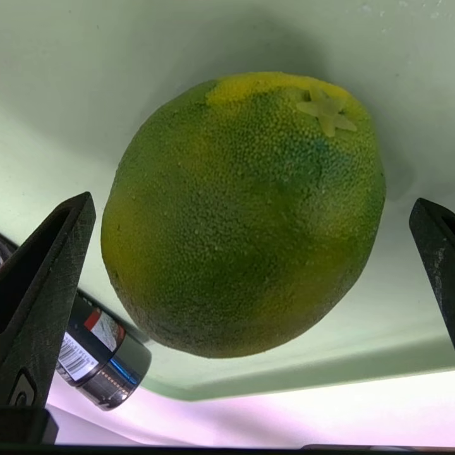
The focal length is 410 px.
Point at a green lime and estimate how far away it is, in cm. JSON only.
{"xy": [245, 214], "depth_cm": 7.0}
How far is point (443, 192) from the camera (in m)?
0.119
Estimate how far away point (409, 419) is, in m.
0.265
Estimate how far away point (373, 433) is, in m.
0.309
